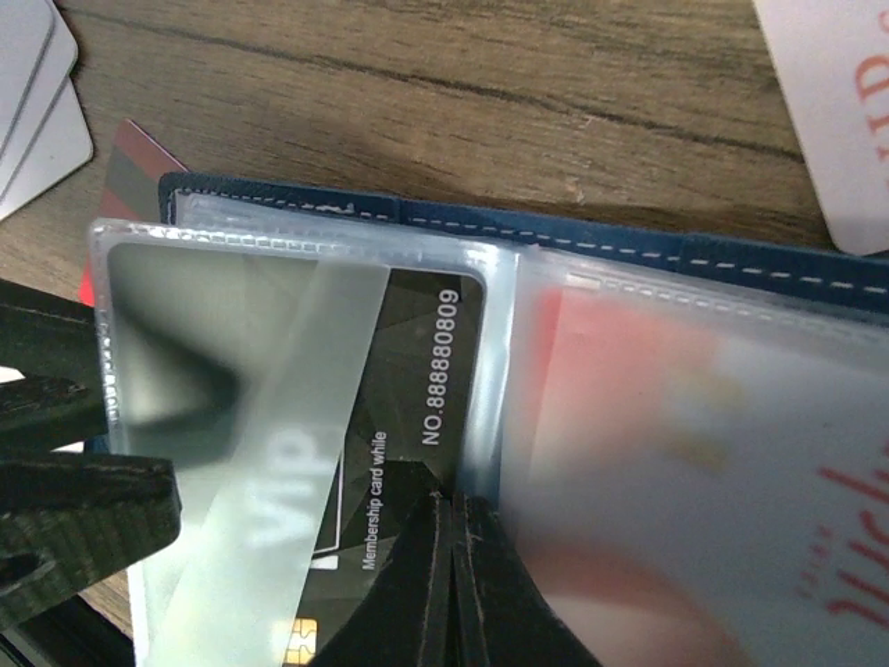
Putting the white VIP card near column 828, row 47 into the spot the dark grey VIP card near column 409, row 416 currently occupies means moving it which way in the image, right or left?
left
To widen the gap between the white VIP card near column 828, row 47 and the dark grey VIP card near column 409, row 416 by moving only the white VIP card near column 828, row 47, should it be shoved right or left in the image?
right
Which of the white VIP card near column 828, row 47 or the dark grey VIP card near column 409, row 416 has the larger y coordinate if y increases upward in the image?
the white VIP card
